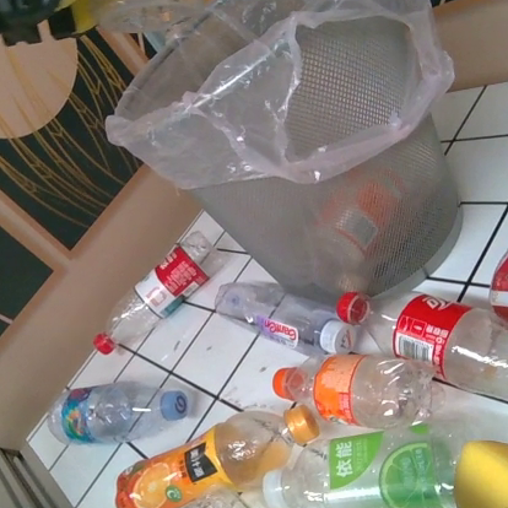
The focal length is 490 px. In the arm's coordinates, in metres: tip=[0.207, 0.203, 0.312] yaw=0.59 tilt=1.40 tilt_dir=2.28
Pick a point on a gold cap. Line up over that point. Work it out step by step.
Gold cap: pixel (300, 420)
Where the gripper would land: below the image
Gap right in the image ≈ -0.086 m
Gap up in the image ≈ 0.198 m
Image right, in the arm's axes = (cos(yaw), sin(yaw)) = (cos(0.59), sin(0.59)) = (0.831, 0.556)
Image up, in the arm's axes = (-sin(yaw), cos(yaw)) = (-0.556, 0.831)
Move = gap right * image right + gap up * image up = -0.086 * (0.831, 0.556) + 0.198 * (-0.556, 0.831) = (-0.182, 0.117) m
Target = tip + move = (0.207, 0.203) + (-0.182, 0.117) = (0.025, 0.320) m
Length of the move = sqrt((-0.182)^2 + 0.117^2) = 0.216 m
Lined up before moving (within 0.02 m)? 0.216 >= 0.02, so no
